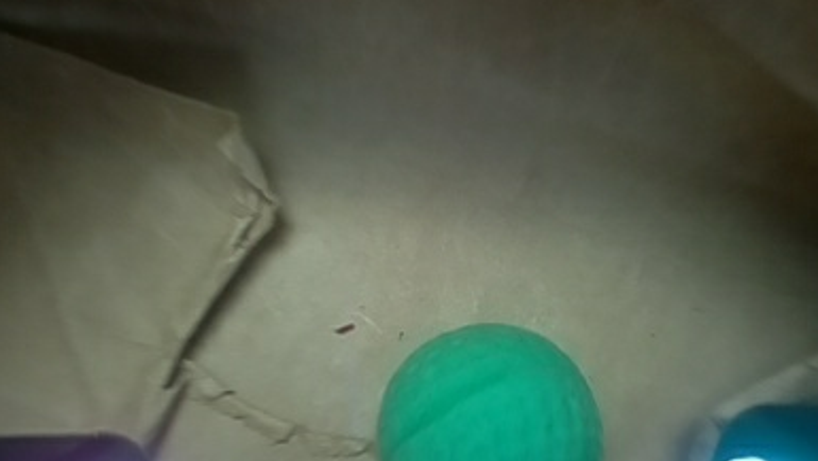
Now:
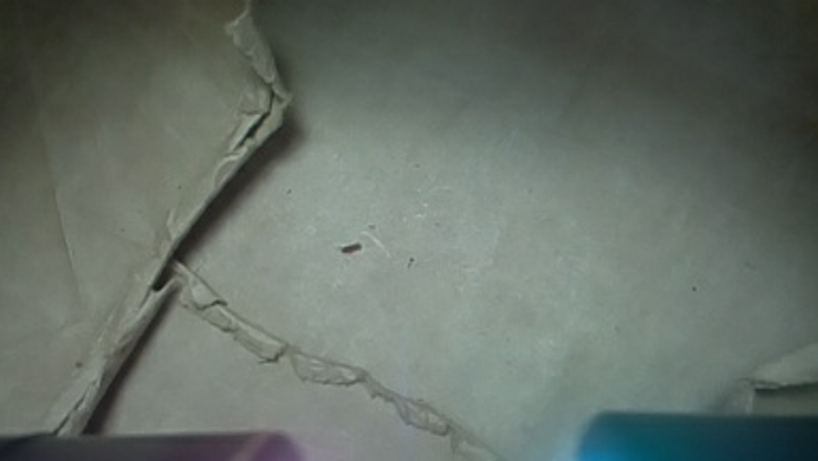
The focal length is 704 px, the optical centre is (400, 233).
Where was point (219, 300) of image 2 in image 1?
[228, 390]
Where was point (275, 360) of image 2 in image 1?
[286, 440]
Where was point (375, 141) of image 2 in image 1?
[356, 228]
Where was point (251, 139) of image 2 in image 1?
[246, 240]
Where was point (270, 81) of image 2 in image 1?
[261, 187]
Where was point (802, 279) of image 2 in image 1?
[742, 317]
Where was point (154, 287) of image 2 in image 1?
[166, 386]
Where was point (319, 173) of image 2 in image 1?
[308, 262]
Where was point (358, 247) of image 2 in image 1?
[351, 327]
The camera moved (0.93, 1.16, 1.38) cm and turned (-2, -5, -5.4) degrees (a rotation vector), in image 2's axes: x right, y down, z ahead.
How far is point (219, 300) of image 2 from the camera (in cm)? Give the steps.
In image 1: (228, 390)
Lens distortion: small
Without the rotation = (228, 390) rotated by (2, 5, 5.4) degrees = (280, 348)
Shift in x = 280 - 219 = 61 px
Pixels from centre = 280 - 400 = -120 px
Depth = (focal length * move right - pixels from centre * move ahead) / shift = (704 * 0.93 - (-120) * 1.38) / 61 = (654.72 - (-165.6)) / 61 = 820.32 / 61 = 13.4 cm
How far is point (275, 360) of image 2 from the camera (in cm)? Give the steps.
In image 1: (286, 440)
Lens distortion: small
Without the rotation = (286, 440) rotated by (2, 5, 5.4) degrees = (332, 403)
Shift in x = 332 - 275 = 57 px
Pixels from centre = 332 - 400 = -68 px
Depth = (focal length * move right - pixels from centre * move ahead) / shift = (704 * 0.93 - (-68) * 1.38) / 57 = (654.72 - (-93.84)) / 57 = 748.56 / 57 = 13.1 cm
